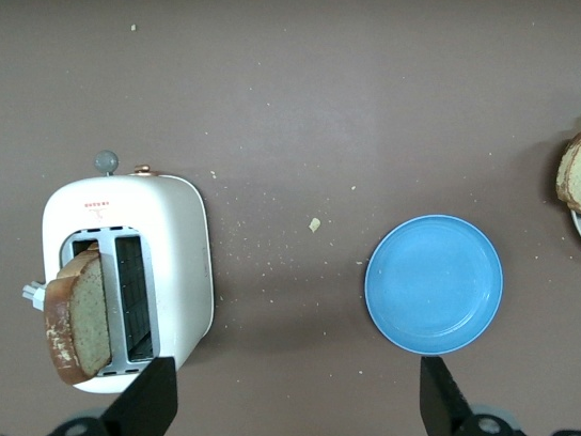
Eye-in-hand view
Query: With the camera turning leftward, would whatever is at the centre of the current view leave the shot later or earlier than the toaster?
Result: earlier
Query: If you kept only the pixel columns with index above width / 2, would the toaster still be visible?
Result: no
